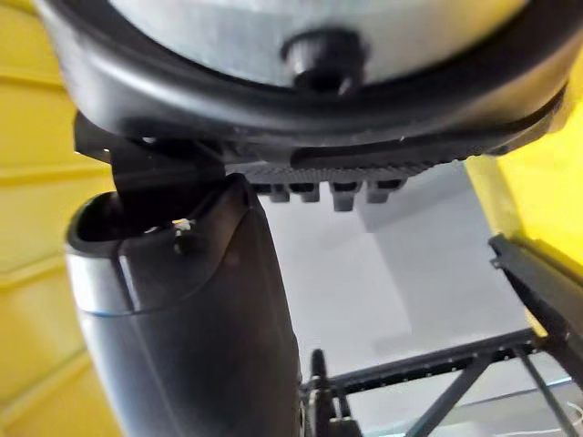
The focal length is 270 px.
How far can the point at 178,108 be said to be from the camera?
0.053 meters

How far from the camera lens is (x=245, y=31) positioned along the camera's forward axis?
0.154 feet

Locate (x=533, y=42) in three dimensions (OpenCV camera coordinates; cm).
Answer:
(4.4, -3.3, 5.0)

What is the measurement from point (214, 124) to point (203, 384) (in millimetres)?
55

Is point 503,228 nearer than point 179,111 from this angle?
No

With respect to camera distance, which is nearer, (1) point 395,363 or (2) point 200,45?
(2) point 200,45

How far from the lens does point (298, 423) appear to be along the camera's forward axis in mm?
84

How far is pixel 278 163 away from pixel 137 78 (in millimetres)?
35

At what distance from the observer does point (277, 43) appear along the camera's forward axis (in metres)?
0.049

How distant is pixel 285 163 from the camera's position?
73mm

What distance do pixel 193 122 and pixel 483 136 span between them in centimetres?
6.4

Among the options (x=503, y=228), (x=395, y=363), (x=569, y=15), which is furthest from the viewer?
(x=395, y=363)

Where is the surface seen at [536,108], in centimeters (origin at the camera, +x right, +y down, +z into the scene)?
(5.5, -2.6, 6.2)

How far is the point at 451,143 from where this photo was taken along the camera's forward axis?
0.205 feet

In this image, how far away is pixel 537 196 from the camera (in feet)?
0.995

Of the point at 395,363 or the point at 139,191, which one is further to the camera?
the point at 395,363

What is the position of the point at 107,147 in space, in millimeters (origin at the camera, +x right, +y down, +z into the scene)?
(-45, -18, 65)

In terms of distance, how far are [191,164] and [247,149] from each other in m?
0.014

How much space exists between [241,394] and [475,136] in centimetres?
8.0

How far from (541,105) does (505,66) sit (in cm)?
2.0

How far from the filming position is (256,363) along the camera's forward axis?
0.067 m

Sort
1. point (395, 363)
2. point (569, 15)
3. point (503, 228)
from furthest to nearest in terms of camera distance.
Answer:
point (395, 363)
point (503, 228)
point (569, 15)

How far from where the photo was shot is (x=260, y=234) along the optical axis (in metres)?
0.077
